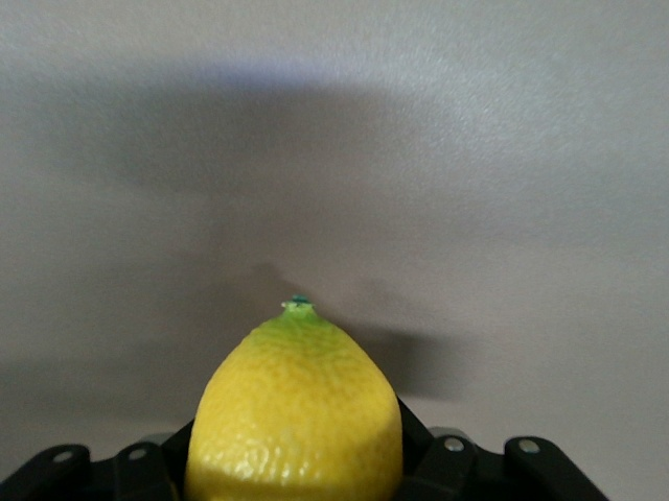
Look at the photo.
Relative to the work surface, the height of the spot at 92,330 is 0.0cm.
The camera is 13.9cm above the work surface.
